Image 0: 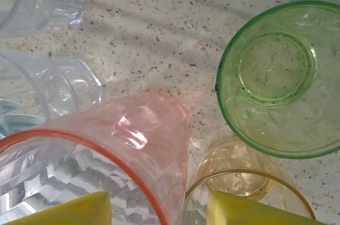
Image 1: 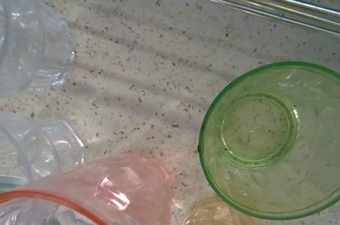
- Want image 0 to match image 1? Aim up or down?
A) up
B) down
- A
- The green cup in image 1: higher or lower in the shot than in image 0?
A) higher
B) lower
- B
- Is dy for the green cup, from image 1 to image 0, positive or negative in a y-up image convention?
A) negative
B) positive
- B
